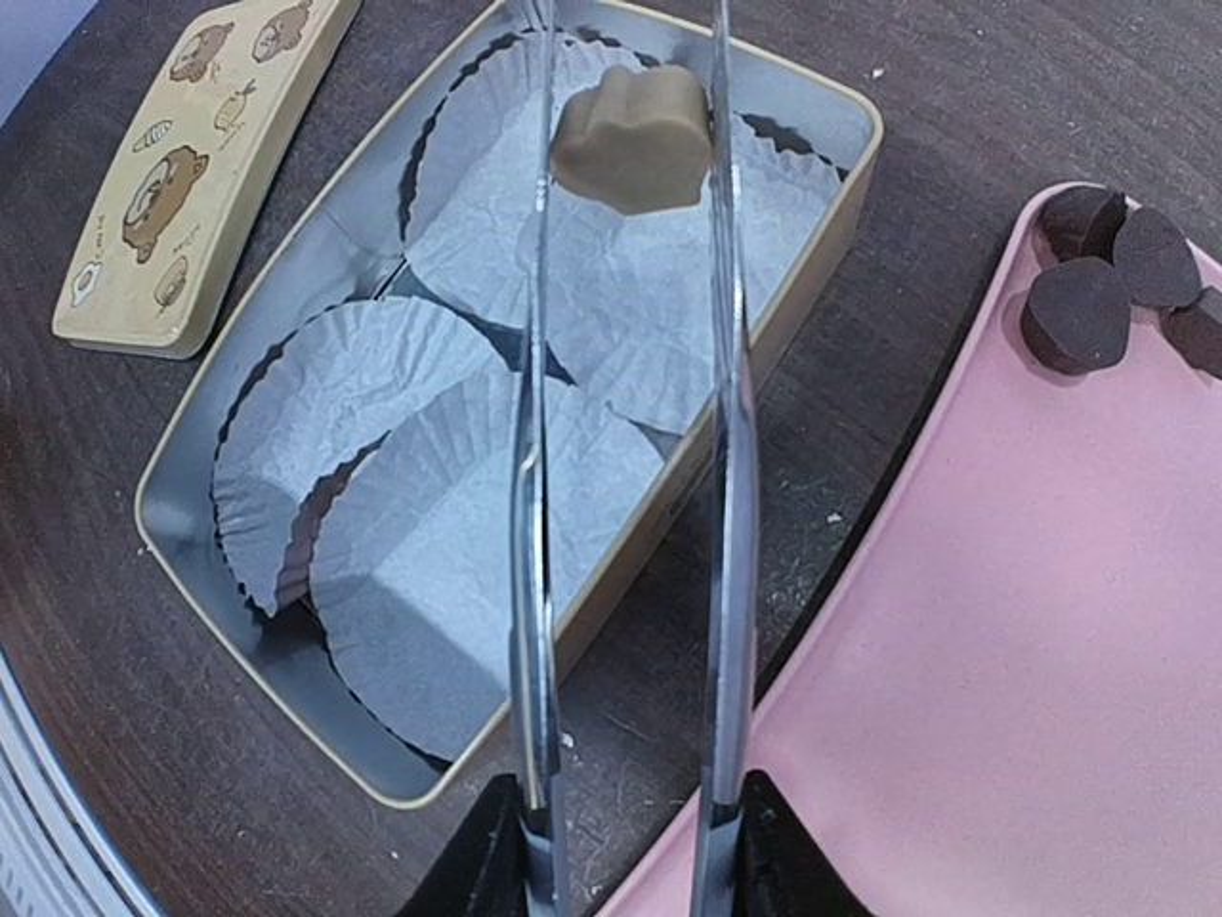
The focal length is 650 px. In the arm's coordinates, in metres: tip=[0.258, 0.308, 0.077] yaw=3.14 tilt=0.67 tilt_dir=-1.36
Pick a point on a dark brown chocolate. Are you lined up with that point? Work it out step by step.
Dark brown chocolate: pixel (1075, 314)
Spot straight below the gripper: (673, 727)
Offset right in the image ≈ 0.113 m
Offset up in the image ≈ 0.097 m
Image right, in the arm's axes = (cos(yaw), sin(yaw)) = (cos(3.14), sin(3.14)) = (-1.000, 0.002)
Image up, in the arm's axes = (-sin(yaw), cos(yaw)) = (-0.002, -1.000)
Move = offset right × image right + offset up × image up = 0.113 × (-1.000, 0.002) + 0.097 × (-0.002, -1.000) = (-0.113, -0.097) m
Goal = tip + move = (0.258, 0.308) + (-0.113, -0.097) = (0.145, 0.211) m
Distance to move = √((-0.113)² + (-0.097)²) = 0.149 m
Lined up (within 0.02 m)? 0.149 ≥ 0.02, so no
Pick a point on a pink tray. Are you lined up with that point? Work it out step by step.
Pink tray: pixel (990, 725)
Spot straight below the gripper: (673, 727)
Offset right in the image ≈ 0.084 m
Offset up in the image ≈ -0.006 m
Image right, in the arm's axes = (cos(yaw), sin(yaw)) = (cos(3.14), sin(3.14)) = (-1.000, 0.002)
Image up, in the arm's axes = (-sin(yaw), cos(yaw)) = (-0.002, -1.000)
Move = offset right × image right + offset up × image up = 0.084 × (-1.000, 0.002) + (-0.006) × (-0.002, -1.000) = (-0.084, 0.006) m
Goal = tip + move = (0.258, 0.308) + (-0.084, 0.006) = (0.174, 0.314) m
Distance to move = √((-0.084)² + 0.006²) = 0.084 m
Lined up (within 0.02 m)? 0.084 ≥ 0.02, so no
